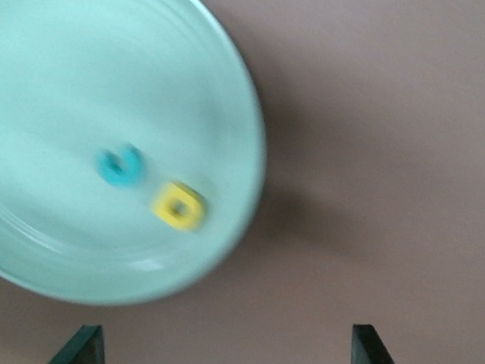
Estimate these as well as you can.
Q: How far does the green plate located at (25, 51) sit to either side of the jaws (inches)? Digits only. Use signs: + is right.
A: -4.4
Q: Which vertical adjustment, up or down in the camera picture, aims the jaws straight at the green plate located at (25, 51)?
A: up
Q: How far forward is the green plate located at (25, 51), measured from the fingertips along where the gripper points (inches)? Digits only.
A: 2.7
